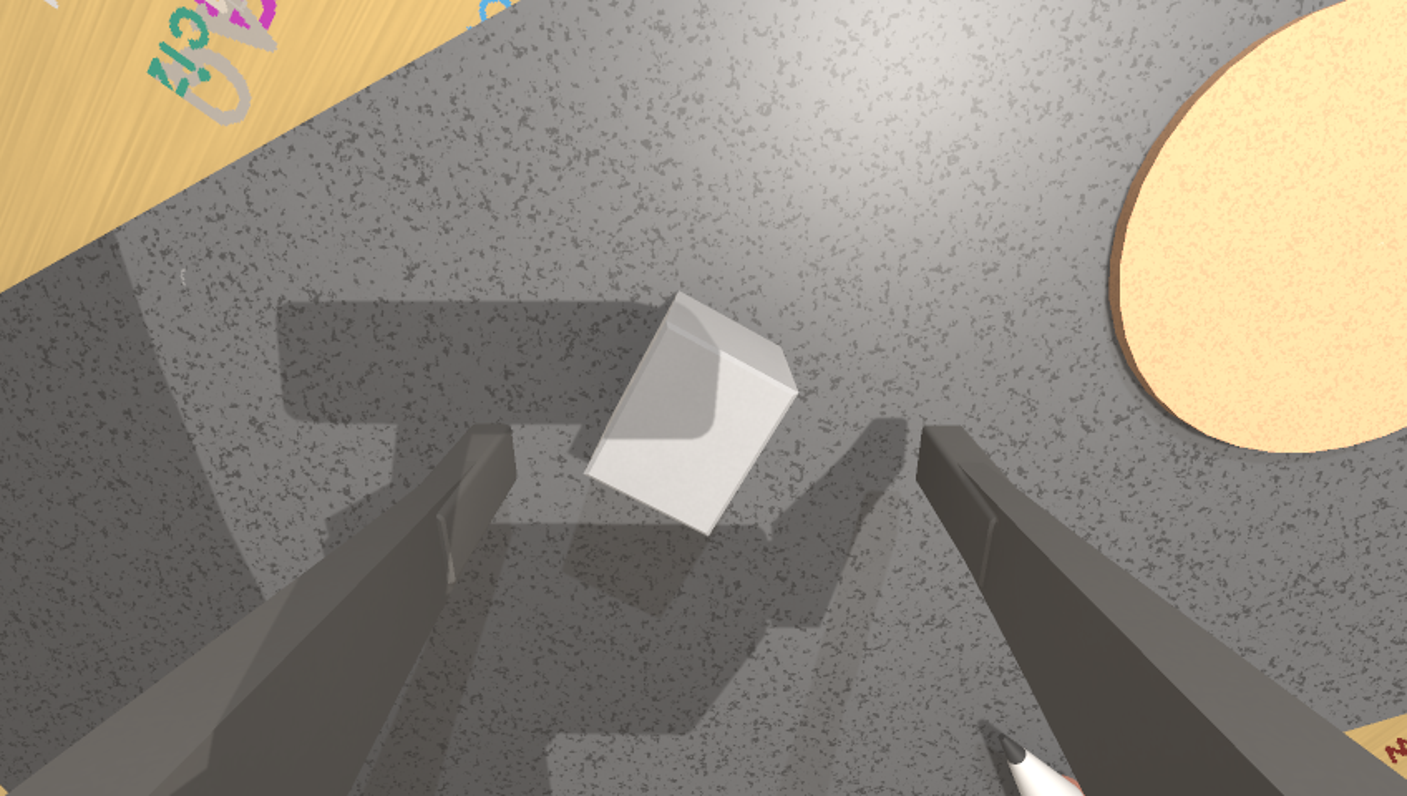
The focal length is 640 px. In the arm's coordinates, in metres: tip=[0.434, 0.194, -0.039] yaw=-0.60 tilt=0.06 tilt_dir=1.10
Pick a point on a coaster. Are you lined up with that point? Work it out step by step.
Coaster: pixel (1278, 241)
Where the gripper would land: (716, 418)
Offset right in the image ≈ 0.122 m
Offset up in the image ≈ 0.042 m
Image right, in the arm's axes = (cos(yaw), sin(yaw)) = (cos(-0.60), sin(-0.60)) = (0.825, -0.565)
Image up, in the arm's axes = (-sin(yaw), cos(yaw)) = (0.565, 0.825)
Move = offset right × image right + offset up × image up = 0.122 × (0.825, -0.565) + 0.042 × (0.565, 0.825) = (0.124, -0.034) m
Target = tip + move = (0.434, 0.194) + (0.124, -0.034) = (0.558, 0.160) m
Length of the move = √(0.124² + (-0.034)²) = 0.129 m
Lined up (within 0.02 m)? 0.129 ≥ 0.02, so no
